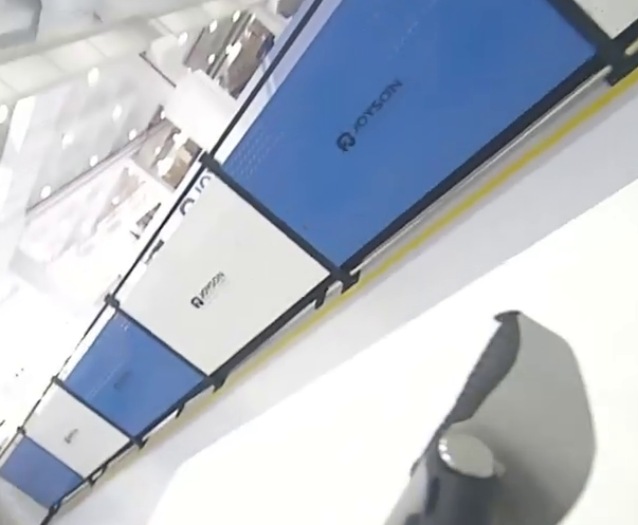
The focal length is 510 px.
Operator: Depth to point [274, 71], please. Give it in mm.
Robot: ~2361 mm
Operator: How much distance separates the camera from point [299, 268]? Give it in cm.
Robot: ~284.2 cm
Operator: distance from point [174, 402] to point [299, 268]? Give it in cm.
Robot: ~158.3 cm
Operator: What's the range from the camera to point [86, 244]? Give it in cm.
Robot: ~562.6 cm
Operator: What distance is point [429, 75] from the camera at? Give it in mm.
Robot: ~2297 mm
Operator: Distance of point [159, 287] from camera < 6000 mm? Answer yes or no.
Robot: Yes
